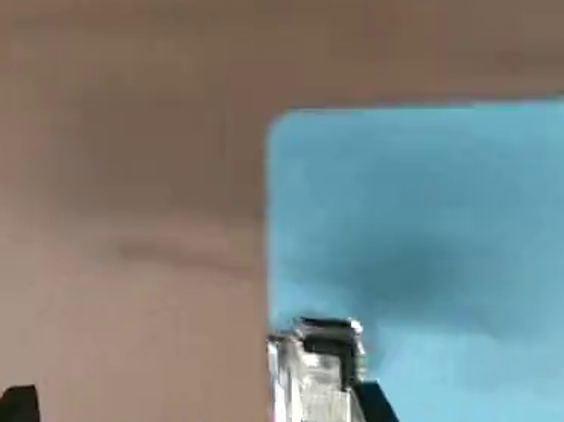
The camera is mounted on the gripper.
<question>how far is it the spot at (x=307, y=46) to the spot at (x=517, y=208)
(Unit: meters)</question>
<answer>0.075</answer>
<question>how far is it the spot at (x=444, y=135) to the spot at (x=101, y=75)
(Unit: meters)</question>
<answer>0.116</answer>
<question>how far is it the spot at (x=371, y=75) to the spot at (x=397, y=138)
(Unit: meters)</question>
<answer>0.020</answer>
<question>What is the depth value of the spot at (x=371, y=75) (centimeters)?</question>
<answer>17.2</answer>
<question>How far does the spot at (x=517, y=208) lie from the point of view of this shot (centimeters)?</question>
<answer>16.4</answer>
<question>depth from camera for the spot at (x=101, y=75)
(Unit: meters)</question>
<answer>0.199</answer>
